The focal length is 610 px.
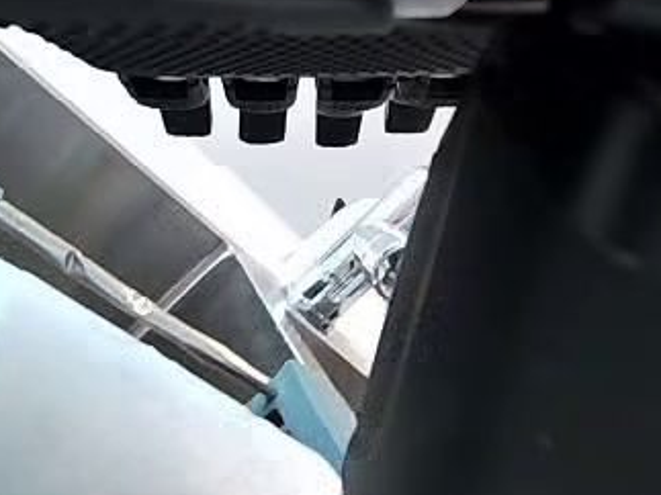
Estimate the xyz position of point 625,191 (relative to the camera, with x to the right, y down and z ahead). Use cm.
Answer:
(2.1, -0.4, 4.6)

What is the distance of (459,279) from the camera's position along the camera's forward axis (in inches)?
2.21

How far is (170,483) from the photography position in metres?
0.132

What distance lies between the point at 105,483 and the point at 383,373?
0.080 meters

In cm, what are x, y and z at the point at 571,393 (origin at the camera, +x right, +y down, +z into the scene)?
(1.9, 1.1, 5.0)

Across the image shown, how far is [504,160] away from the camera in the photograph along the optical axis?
0.172 ft

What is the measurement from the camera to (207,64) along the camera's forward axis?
7.5cm

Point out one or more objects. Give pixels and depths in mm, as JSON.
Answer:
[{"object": "cup", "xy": [7, 487], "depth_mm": 110}]

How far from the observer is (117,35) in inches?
2.45

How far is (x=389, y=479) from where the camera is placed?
0.064 m

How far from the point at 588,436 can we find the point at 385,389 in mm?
22

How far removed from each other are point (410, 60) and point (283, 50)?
0.015 m

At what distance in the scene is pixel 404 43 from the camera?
0.207 ft

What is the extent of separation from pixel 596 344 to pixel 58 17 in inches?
2.16

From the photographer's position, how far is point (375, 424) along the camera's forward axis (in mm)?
69
